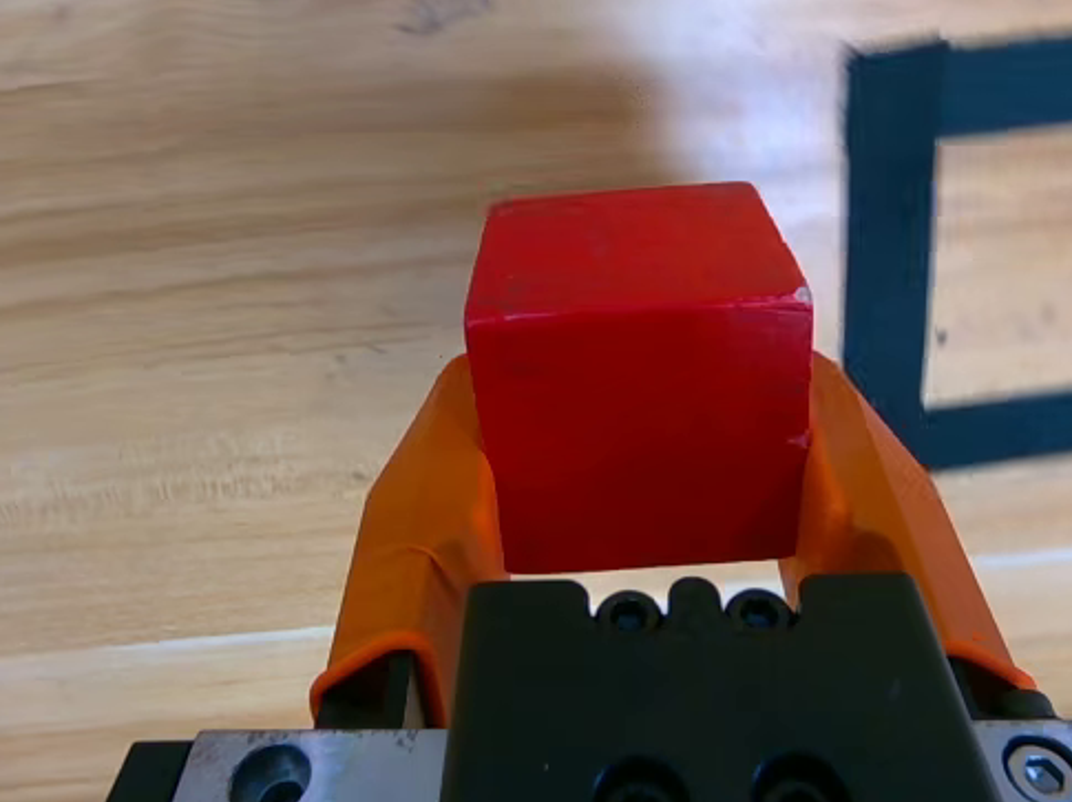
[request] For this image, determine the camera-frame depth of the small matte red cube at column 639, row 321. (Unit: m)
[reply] 0.098 m
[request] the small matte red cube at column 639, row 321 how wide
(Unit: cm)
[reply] 3.9 cm
